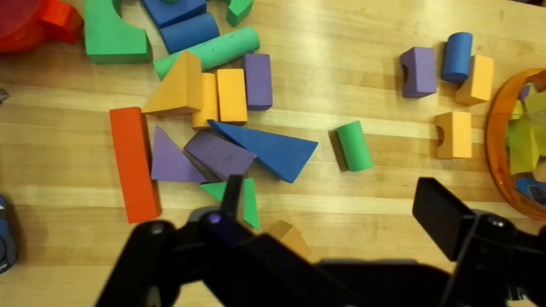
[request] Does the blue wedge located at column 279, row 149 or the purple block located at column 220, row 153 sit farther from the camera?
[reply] the blue wedge
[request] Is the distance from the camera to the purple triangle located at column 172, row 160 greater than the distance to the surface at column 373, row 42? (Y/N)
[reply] N
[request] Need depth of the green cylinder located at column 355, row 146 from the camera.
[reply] 48.1 cm
